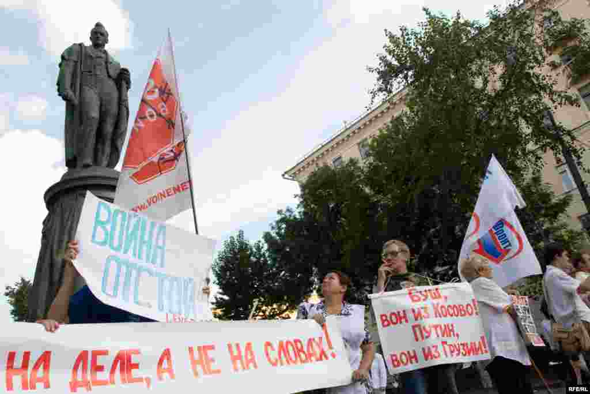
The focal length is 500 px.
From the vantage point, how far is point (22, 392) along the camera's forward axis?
2.44m

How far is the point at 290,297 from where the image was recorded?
97.6ft

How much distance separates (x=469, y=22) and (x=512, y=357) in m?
15.7

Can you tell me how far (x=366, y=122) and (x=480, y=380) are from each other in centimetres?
2503

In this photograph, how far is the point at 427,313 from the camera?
4.48 m

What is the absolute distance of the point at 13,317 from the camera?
22797 mm

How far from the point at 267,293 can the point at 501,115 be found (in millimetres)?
18376

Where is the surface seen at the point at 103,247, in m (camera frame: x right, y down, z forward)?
(-1.31, 0.35, 3.44)

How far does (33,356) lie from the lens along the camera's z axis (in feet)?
8.39

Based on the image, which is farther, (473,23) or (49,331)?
(473,23)

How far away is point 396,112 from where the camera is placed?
38.5 m

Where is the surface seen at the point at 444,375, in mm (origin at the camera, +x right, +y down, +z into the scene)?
(1299, 1551, 4348)

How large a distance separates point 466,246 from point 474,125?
12.0m

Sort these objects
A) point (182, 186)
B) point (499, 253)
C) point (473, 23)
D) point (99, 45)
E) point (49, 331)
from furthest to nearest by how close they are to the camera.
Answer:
point (473, 23) > point (99, 45) > point (499, 253) > point (182, 186) > point (49, 331)

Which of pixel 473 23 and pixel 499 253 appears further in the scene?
pixel 473 23

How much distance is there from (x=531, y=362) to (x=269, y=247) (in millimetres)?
26356

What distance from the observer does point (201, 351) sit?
3.18 meters

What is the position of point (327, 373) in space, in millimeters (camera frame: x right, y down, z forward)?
(242, 1308, 3715)

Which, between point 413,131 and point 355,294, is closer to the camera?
point 413,131

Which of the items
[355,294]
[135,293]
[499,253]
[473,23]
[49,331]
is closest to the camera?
[49,331]

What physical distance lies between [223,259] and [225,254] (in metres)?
0.47

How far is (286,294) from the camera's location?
2966cm

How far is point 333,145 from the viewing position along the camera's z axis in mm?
43812
